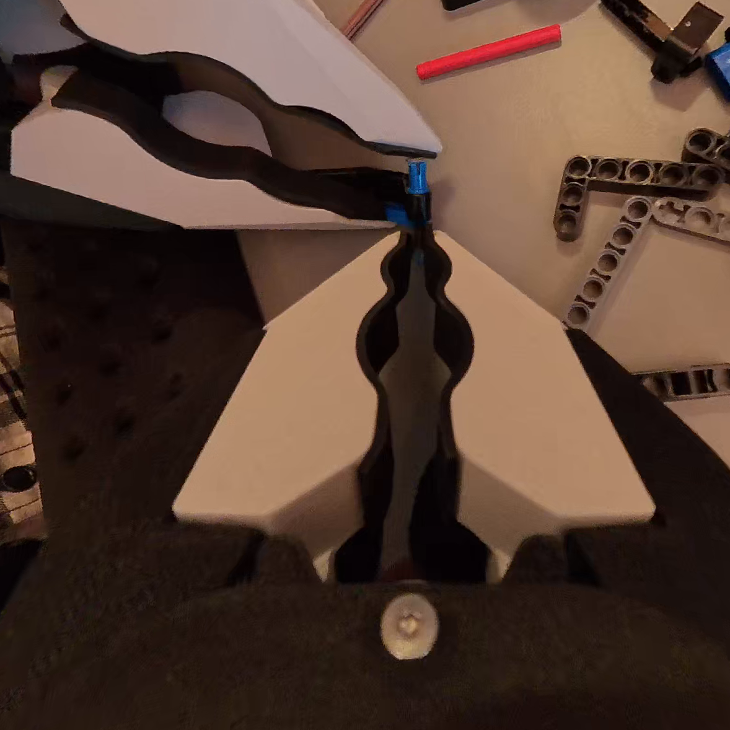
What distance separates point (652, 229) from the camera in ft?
0.41

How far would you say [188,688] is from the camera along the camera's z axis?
5.3cm

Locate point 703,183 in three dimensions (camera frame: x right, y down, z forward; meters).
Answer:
(0.089, -0.048, 0.116)

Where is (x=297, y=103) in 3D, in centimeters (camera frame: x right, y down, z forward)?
(-1.6, -6.5, 11.5)

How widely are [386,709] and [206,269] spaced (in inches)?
6.11

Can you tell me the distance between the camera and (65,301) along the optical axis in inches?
7.84

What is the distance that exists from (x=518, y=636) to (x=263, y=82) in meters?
0.12

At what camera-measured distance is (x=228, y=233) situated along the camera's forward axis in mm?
188

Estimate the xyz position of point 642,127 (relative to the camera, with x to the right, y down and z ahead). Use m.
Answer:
(0.080, -0.068, 0.126)

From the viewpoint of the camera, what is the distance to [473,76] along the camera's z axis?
14.9 cm

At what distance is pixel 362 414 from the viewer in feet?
0.26

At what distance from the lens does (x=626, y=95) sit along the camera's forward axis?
127 millimetres

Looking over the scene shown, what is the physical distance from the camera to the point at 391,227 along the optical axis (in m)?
0.16

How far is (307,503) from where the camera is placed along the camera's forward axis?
70 millimetres
